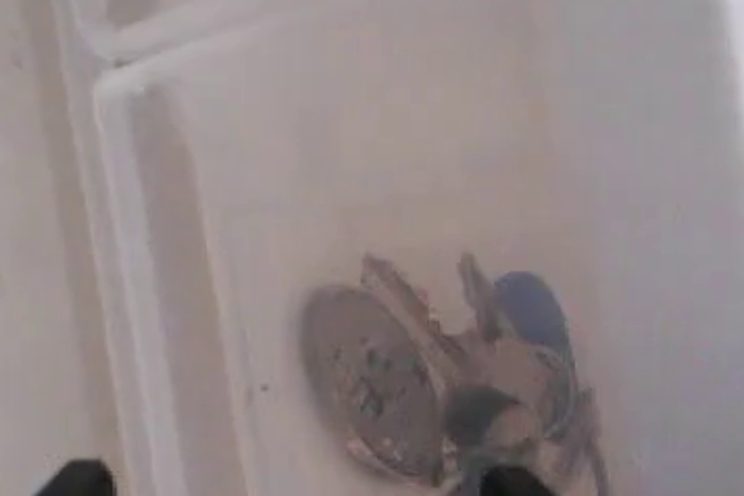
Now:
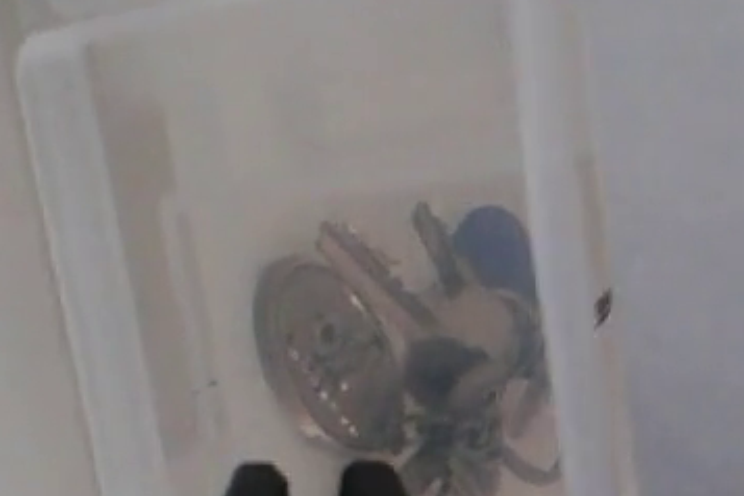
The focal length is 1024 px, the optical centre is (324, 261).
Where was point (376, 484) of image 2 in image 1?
on the gripper
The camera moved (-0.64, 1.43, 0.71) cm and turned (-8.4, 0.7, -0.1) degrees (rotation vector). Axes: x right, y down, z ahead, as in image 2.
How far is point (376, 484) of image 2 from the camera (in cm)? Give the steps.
In image 1: it moves with the camera, so can't triangulate
Depth: about 10.9 cm
